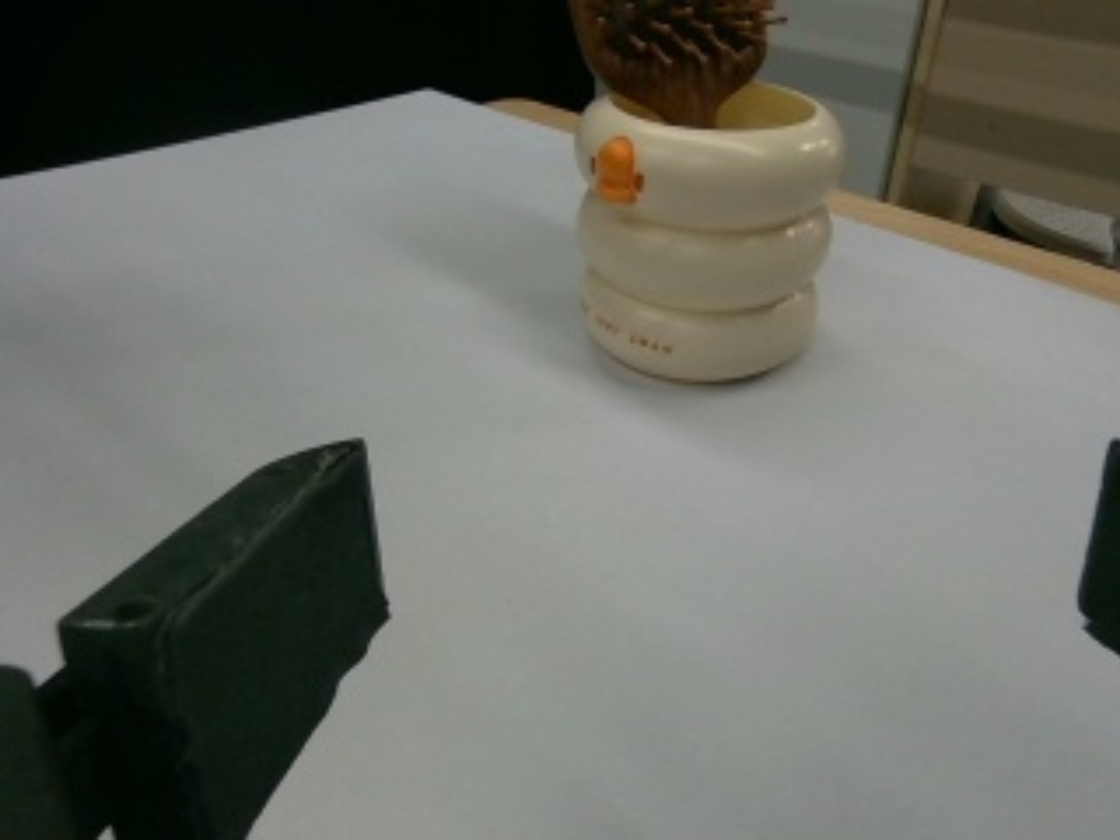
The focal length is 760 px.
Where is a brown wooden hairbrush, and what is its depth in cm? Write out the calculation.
Pixel: (673, 50)
Edge pixels: (589, 64), (761, 64)
Size in pixels = 761 - 589 = 172 px
Actual size ≈ 6.7 cm
Depth = focal length × actual size / size in pixels = 760 × 6.7 / 172 = 29.6 cm
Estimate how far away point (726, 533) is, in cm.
24.5
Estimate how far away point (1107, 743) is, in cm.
19.1
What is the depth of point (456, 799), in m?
0.173
